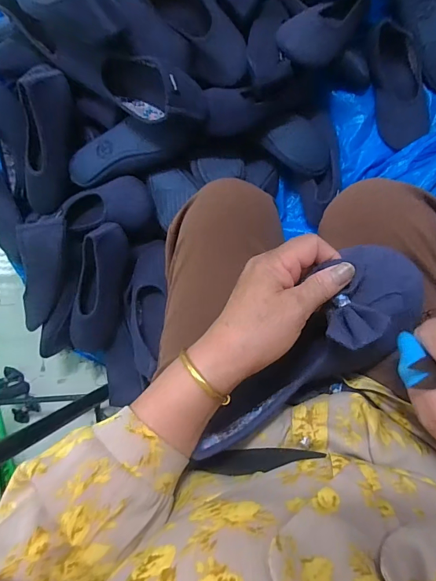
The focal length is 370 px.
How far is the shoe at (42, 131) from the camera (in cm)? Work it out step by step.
Edge pixels: (42, 64), (53, 212)
Physical span across the view ≈ 27.4 cm
Apparent span = sqrt((53 - 42)^2 + (212 - 64)^2) = 148 px
Distance = focal length * physical span / apparent span = 370 * 27.4 / 148 = 68.5 cm
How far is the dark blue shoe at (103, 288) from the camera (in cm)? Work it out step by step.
Edge pixels: (112, 222), (89, 353)
Physical span across the view ≈ 25.4 cm
Apparent span = sqrt((112 - 89)^2 + (353 - 222)^2) = 133 px
Distance = focal length * physical span / apparent span = 370 * 25.4 / 133 = 70.7 cm
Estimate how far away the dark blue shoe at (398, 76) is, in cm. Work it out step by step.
Edge pixels: (387, 18), (405, 147)
Physical span across the view ≈ 25.7 cm
Apparent span = sqrt((405 - 387)^2 + (147 - 18)^2) = 130 px
Distance = focal length * physical span / apparent span = 370 * 25.7 / 130 = 73.1 cm
